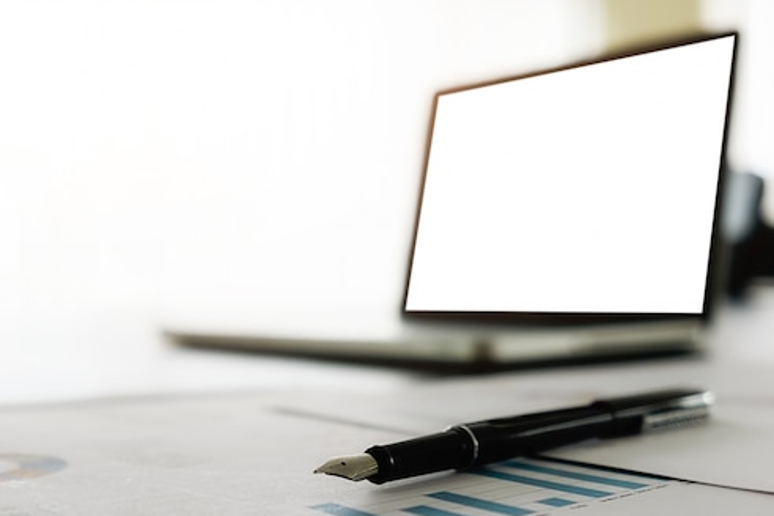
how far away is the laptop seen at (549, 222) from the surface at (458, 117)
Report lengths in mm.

118 mm.

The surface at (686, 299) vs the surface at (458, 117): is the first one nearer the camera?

Yes.

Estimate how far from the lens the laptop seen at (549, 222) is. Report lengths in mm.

980 mm.

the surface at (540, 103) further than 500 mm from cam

Yes.

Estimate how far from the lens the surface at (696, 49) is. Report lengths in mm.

916 mm.

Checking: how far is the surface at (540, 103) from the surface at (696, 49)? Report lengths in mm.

128 mm.

